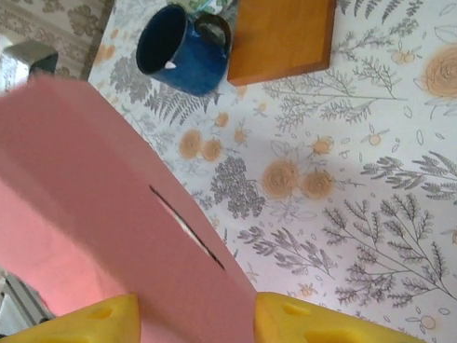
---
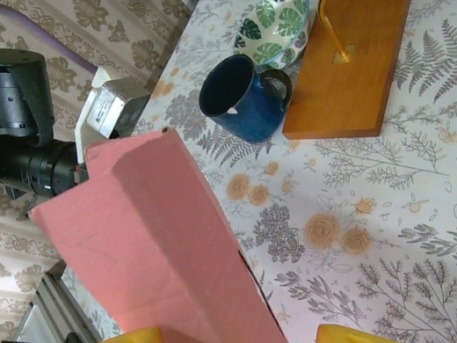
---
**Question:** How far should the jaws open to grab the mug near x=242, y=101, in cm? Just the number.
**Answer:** 11.6

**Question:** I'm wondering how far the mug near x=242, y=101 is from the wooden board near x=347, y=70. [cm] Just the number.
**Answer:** 13.1

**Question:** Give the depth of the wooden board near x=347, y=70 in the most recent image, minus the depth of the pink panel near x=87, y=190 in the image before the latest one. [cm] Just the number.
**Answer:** 30.1

